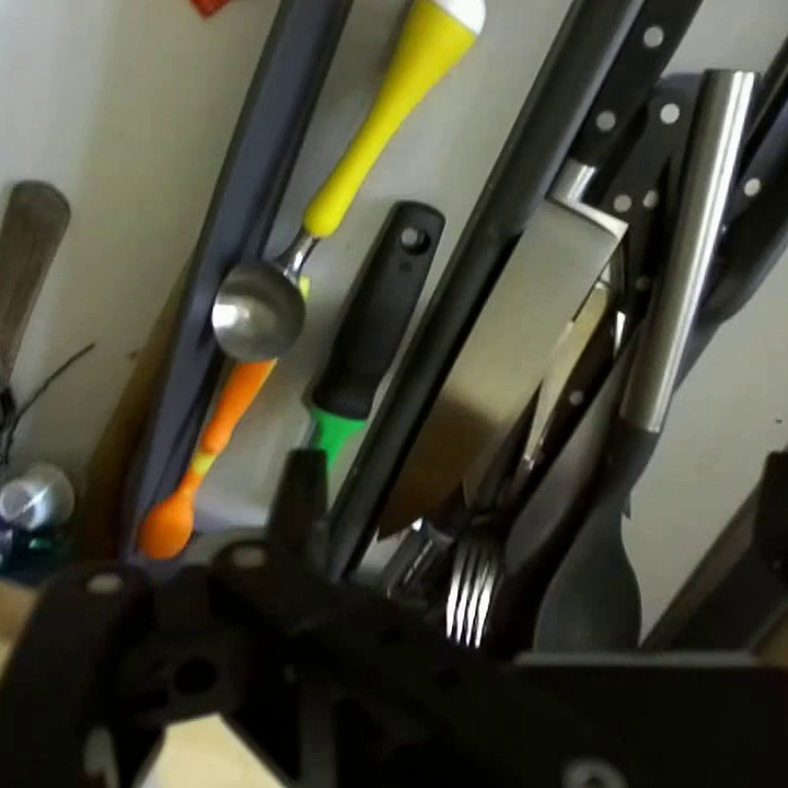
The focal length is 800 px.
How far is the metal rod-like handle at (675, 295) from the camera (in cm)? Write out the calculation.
True span ≈ 15.7 cm
Opposite edges: (642, 429), (732, 71)
Apparent span = √((732 − 642)² + (429 − 71)²) = 369 px
Depth = focal length × true span ÷ apparent span = 800 × 15.7 ÷ 369 = 34.0 cm
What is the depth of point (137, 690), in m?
0.106
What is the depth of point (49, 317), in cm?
41.3
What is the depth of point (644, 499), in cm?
44.9
